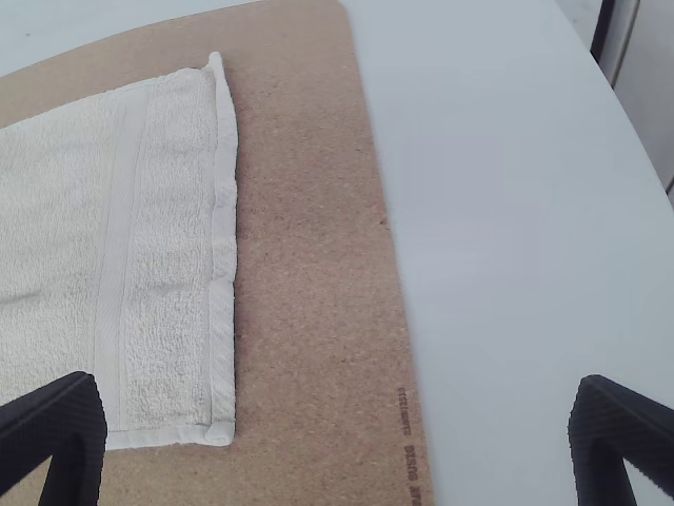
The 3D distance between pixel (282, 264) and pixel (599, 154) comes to 20.4 centimetres.
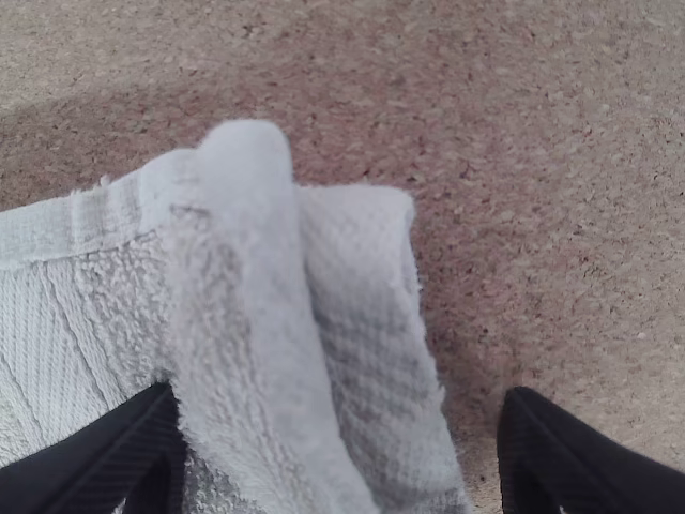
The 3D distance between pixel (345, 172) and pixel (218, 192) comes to 2.2 centimetres.
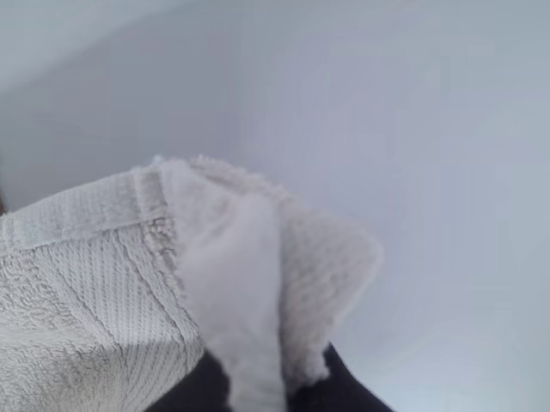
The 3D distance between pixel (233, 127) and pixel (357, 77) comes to 3.0 centimetres.
